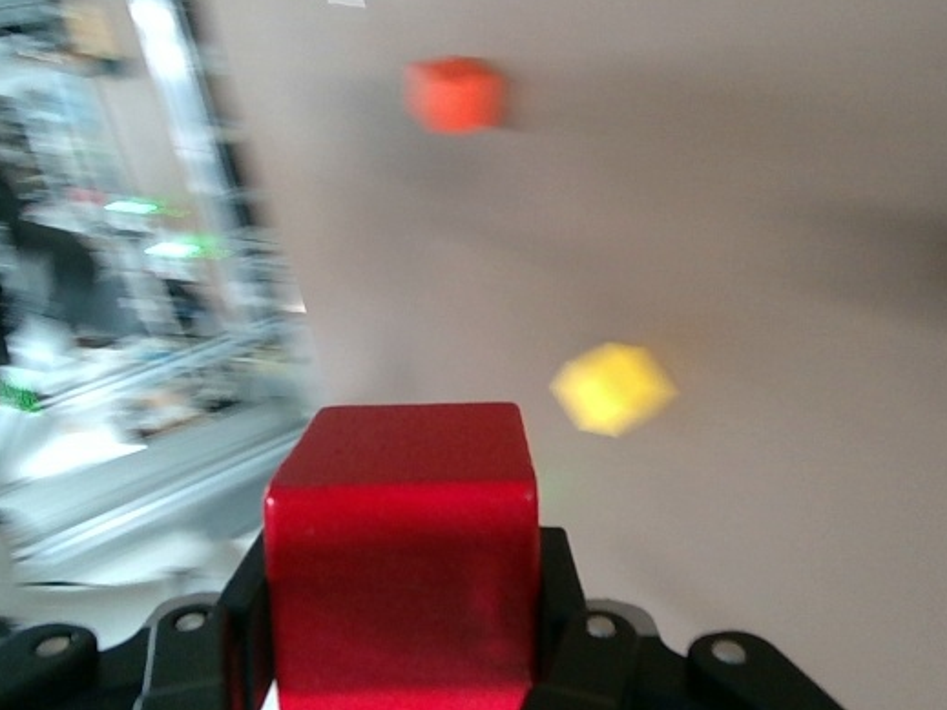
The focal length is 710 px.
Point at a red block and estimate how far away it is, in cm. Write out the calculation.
Position in the image: (402, 506)
Opposite edges: (267, 570), (537, 564)
Span in the image = sqrt((537 - 267)^2 + (570 - 564)^2) = 270 px
Actual span: about 4.8 cm
Depth = focal length * actual span / span in the image = 710 * 4.8 / 270 = 12.6 cm
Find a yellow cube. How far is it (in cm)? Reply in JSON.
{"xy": [610, 387], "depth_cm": 56.8}
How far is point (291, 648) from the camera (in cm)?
12.6
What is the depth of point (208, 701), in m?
0.091
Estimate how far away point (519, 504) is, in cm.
12.5
